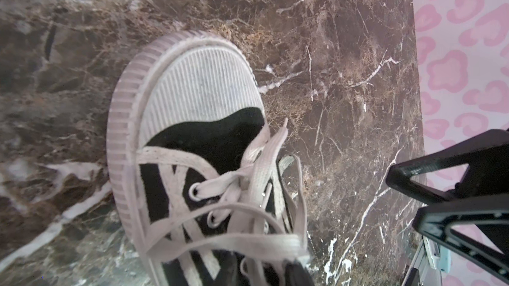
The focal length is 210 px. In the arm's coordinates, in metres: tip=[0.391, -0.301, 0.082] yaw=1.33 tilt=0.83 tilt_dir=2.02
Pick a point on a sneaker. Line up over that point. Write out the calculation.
Sneaker: at (204, 203)
Going straight down, the gripper lands at: (192, 224)
Offset right in the picture: about -0.011 m, after correcting for the viewing angle (in raw pixels, the point is right of the landing spot)
Offset up in the picture: about 0.023 m
Picture right, in the arm's axes = (cos(yaw), sin(yaw)) = (cos(1.33), sin(1.33)) = (0.238, 0.971)
Picture up, in the arm's axes = (-sin(yaw), cos(yaw)) = (-0.971, 0.238)
Move = offset right * picture right + offset up * picture up = -0.011 * (0.238, 0.971) + 0.023 * (-0.971, 0.238) = (-0.025, -0.005) m
Goal = tip + move = (0.391, -0.301) + (-0.025, -0.005) = (0.366, -0.306) m
Length of the move = sqrt((-0.025)^2 + (-0.005)^2) = 0.025 m
Lined up already (within 0.02 m)? 0.025 >= 0.02, so no
